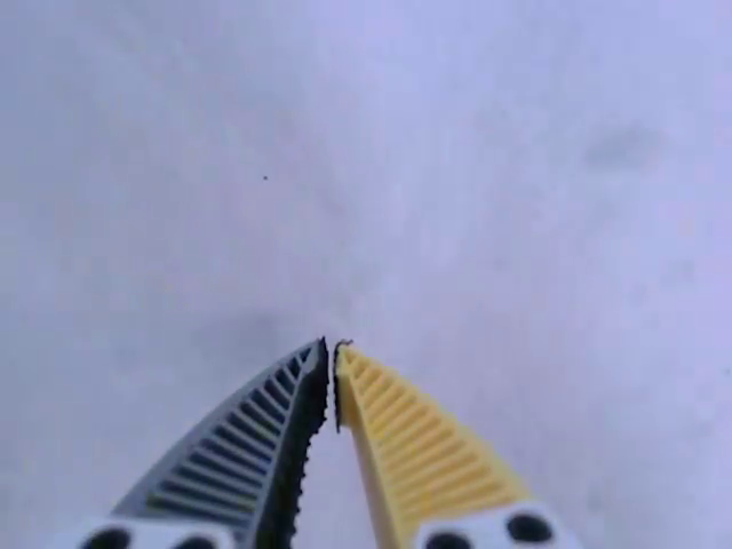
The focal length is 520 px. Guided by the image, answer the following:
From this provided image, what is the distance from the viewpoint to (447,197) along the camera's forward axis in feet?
0.478

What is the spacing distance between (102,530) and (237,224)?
0.082 metres

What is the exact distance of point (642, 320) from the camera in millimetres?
156

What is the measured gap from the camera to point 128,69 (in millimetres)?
134

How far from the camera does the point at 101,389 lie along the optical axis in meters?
0.134

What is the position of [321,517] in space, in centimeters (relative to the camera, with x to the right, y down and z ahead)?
(-1.3, 6.7, 14.3)

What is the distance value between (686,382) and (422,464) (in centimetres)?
11.1

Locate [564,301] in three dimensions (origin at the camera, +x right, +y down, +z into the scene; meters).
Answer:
(0.058, 0.008, 0.152)

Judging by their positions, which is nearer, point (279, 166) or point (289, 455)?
point (289, 455)

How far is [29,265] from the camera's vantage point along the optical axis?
132mm

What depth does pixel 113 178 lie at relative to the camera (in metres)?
0.134

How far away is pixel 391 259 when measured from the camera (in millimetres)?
144

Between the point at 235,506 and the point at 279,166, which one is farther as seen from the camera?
the point at 279,166

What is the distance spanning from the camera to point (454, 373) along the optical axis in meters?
0.147

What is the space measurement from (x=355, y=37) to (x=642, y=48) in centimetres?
8.6

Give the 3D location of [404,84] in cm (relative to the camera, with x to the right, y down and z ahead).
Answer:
(1.0, -5.3, 14.4)

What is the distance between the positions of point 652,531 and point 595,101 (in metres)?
0.132

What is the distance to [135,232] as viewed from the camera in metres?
0.135

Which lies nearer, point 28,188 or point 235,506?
point 235,506

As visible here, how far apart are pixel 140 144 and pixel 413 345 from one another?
0.297 ft

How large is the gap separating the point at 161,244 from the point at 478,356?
0.303 ft
